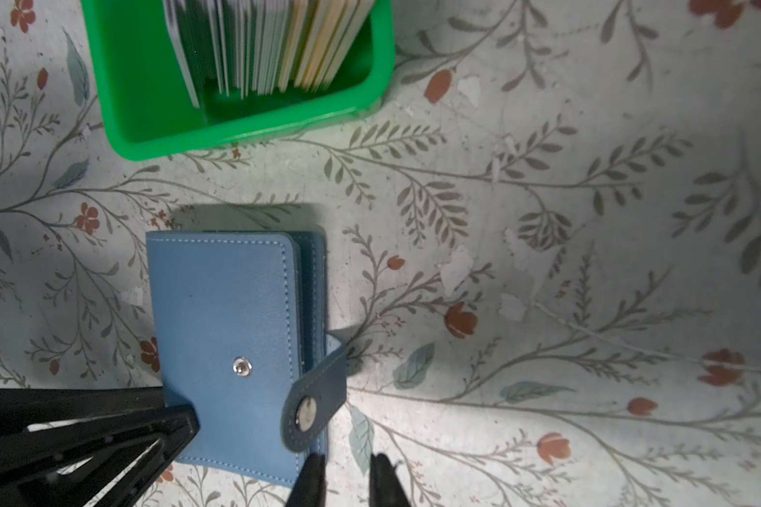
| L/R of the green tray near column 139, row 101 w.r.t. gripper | left |
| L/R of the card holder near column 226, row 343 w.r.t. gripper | left |
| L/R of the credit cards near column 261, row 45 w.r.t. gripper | left |
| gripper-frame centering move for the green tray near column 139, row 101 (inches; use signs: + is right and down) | [-2.8, -3.5] |
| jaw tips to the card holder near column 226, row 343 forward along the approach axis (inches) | 2.0 |
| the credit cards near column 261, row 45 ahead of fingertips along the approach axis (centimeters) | 5.6 |
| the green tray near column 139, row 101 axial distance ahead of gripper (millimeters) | 67 |
